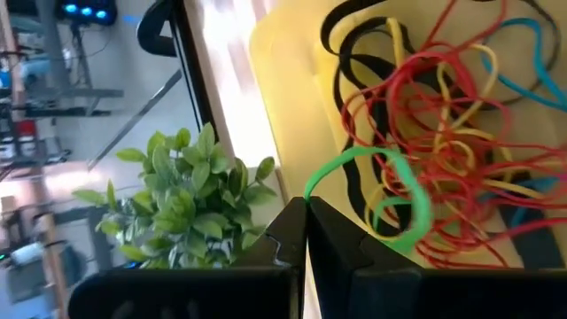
<question>Give me the range from the camera to the spot at pixel (346,263). I need it in mm.</question>
<answer>62</answer>
<question>Compare the depth of the spot at pixel (394,187) and the spot at pixel (219,166); which is closer to the camera?</question>
<answer>spot at pixel (394,187)</answer>
<question>What's the distance to the spot at pixel (462,110) from the camera position (mm)?</question>
<answer>163</answer>
<question>How much distance separates the camera from the spot at pixel (353,56) (mm)?</question>
<answer>201</answer>
<question>Is the spot at pixel (474,260) more than 380 millimetres from where the picture was taken? Write 1 for yes and 0 for no.</question>
<answer>0</answer>
<question>What's the camera depth reading for the spot at pixel (61,134) (mm)?</question>
<answer>3120</answer>
<question>Could you work out the distance between the spot at pixel (353,56) and the spot at pixel (346,263) (mm)?</question>
<answer>173</answer>
